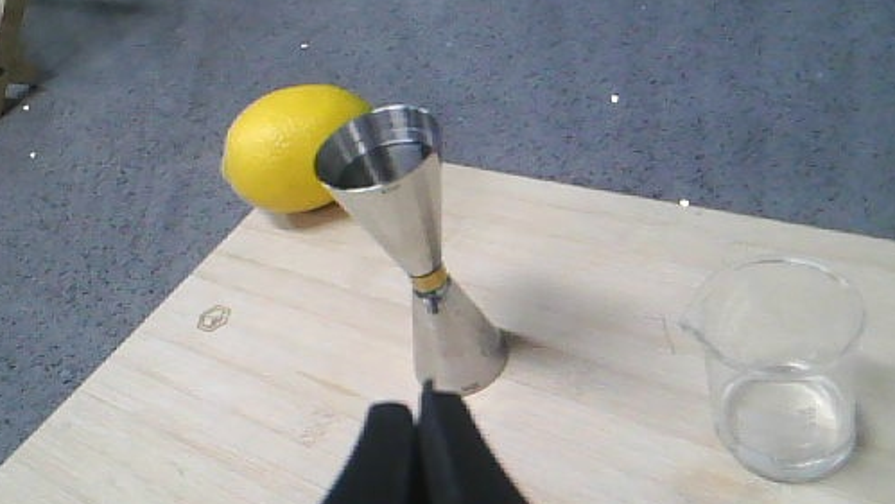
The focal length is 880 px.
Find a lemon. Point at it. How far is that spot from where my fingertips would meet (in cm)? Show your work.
Where the fingertips would meet: at (429, 461), depth ≈ 11.7 cm
Lemon: at (280, 130), depth ≈ 44.4 cm
Ahead = object depth - fingertip depth = 44.4 - 11.7 = 32.7 cm
Right of the fingertips ≈ -7.4 cm
Down from the fingertips ≈ -7.9 cm
Straight-line distance = √(ahead² + right² + down²) = √(32.7² + (-7.4)² + (-7.9)²) = 34.4 cm
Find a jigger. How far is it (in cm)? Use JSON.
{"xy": [379, 165], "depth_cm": 32.3}
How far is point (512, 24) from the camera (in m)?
0.610
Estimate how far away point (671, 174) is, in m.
0.451
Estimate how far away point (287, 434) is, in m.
0.371
